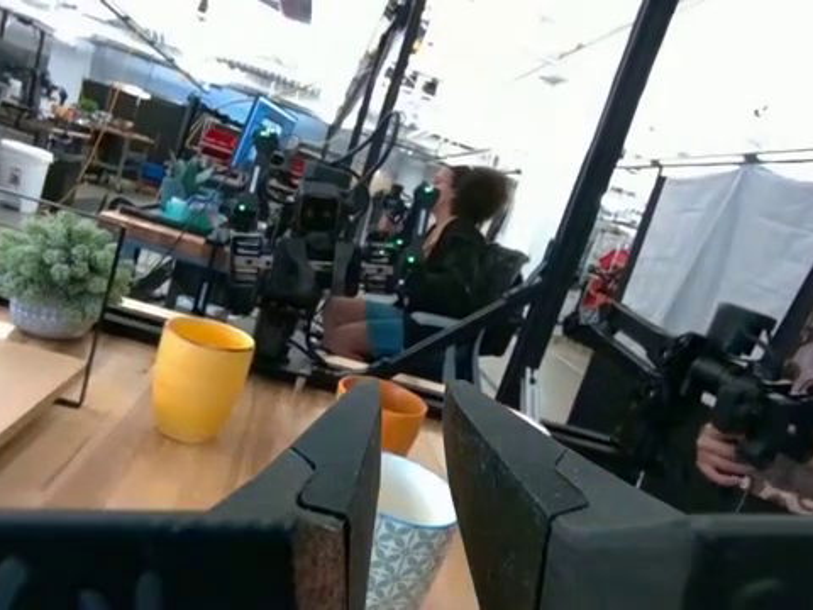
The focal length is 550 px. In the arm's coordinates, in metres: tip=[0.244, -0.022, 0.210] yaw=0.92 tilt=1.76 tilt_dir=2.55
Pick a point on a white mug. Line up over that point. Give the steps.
White mug: at (420, 493)
Going straight down, the gripper lands: below the picture
Offset right in the picture ≈ 0.063 m
Offset up in the picture ≈ 0.237 m
Picture right, in the arm's axes = (cos(yaw), sin(yaw)) = (cos(0.92), sin(0.92)) = (0.606, 0.796)
Picture up, in the arm's axes = (-sin(yaw), cos(yaw)) = (-0.796, 0.606)
Move = offset right × picture right + offset up × picture up = 0.063 × (0.606, 0.796) + 0.237 × (-0.796, 0.606) = (-0.150, 0.194) m
Goal = tip + move = (0.244, -0.022) + (-0.150, 0.194) = (0.094, 0.172) m
Length of the move = √((-0.150)² + 0.194²) = 0.245 m
Lined up before the move (within 0.02 m)? 0.245 ≥ 0.02, so no
